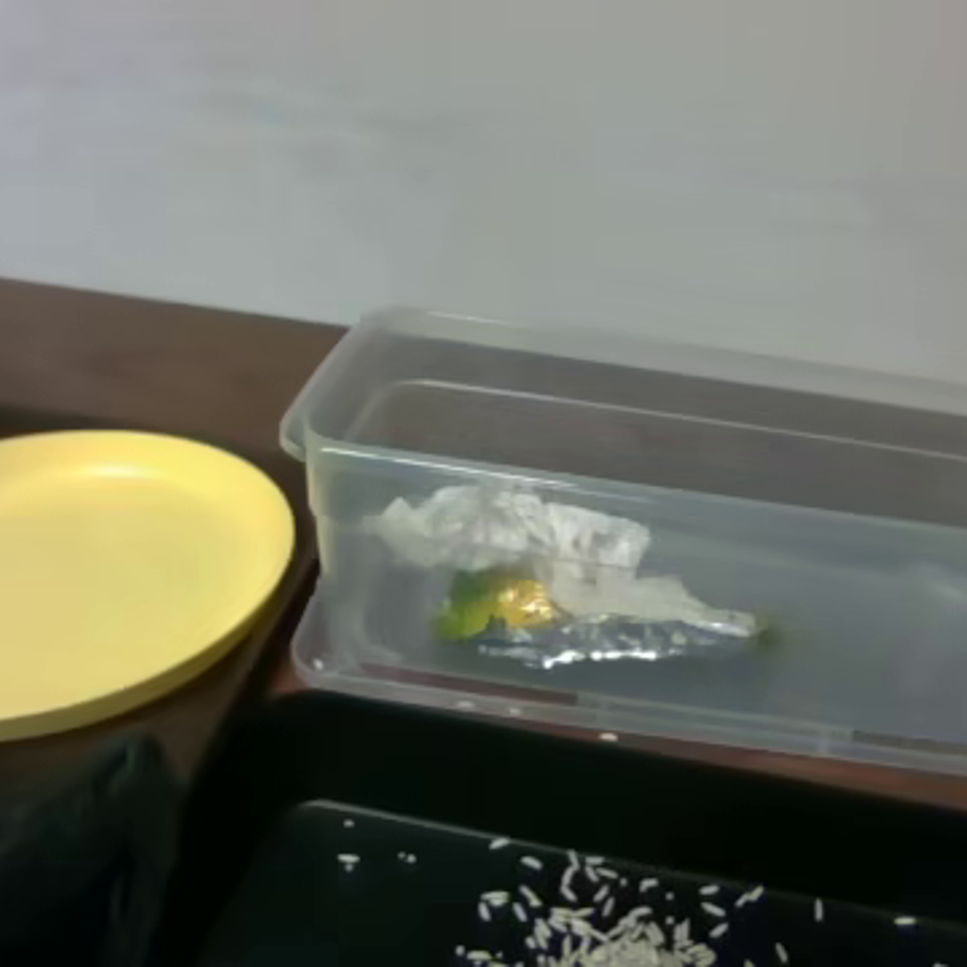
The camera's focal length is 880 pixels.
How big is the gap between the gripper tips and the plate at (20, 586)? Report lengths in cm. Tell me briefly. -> Looks like 33.7 centimeters.
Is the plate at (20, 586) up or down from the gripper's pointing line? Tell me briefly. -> Move down.
